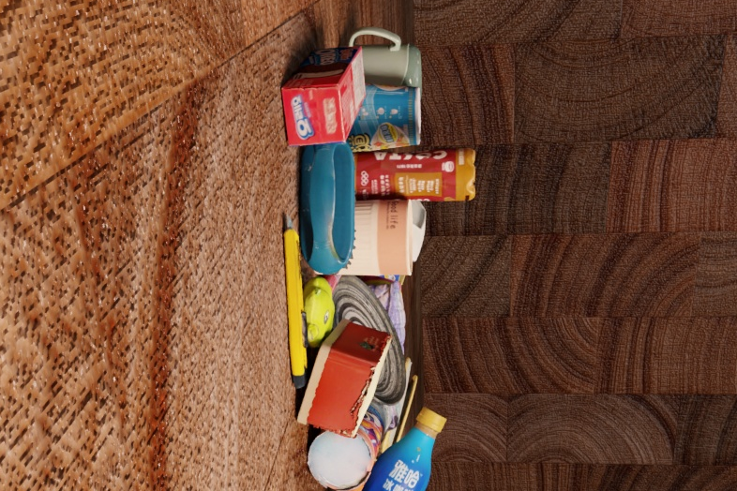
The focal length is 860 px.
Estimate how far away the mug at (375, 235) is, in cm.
95.1
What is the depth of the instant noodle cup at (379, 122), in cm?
107.7
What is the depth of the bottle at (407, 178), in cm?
95.4
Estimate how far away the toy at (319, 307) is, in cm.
87.1
